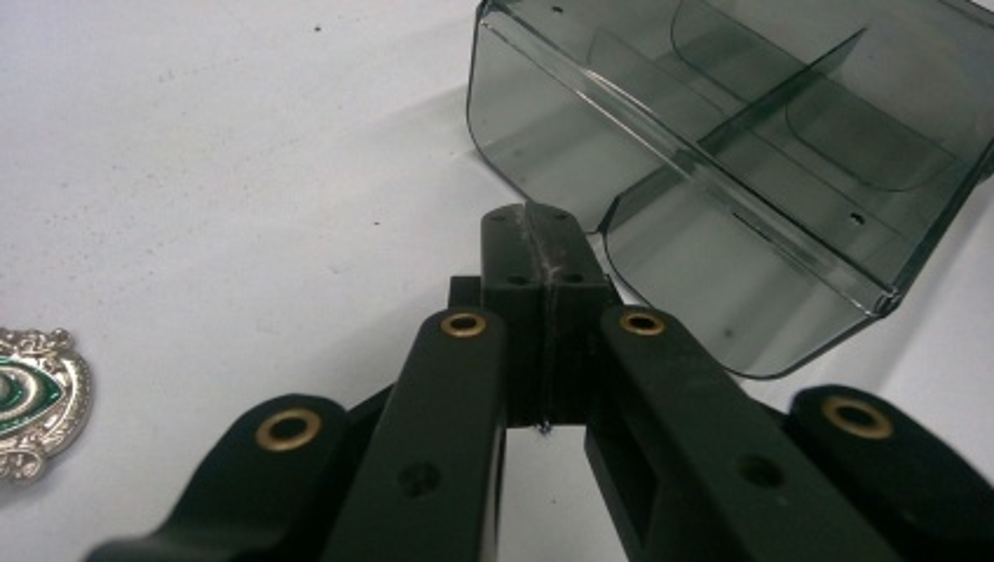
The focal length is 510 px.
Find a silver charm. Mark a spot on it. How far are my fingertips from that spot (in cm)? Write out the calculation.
Where the fingertips would meet: pixel (519, 259), depth: about 10.8 cm
Silver charm: pixel (43, 368), depth: about 10.6 cm
Forward = object depth - fingertip depth = 10.6 - 10.8 = -0.2 cm
Right of the fingertips: about -10.0 cm
Down from the fingertips: about 2.3 cm
Straight-line distance = sqrt(forward^2 + right^2 + down^2) = sqrt((-0.2)^2 + (-10.0)^2 + 2.3^2) = 10.3 cm
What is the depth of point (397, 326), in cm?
13.2
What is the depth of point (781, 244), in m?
0.108
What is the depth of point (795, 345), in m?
0.120
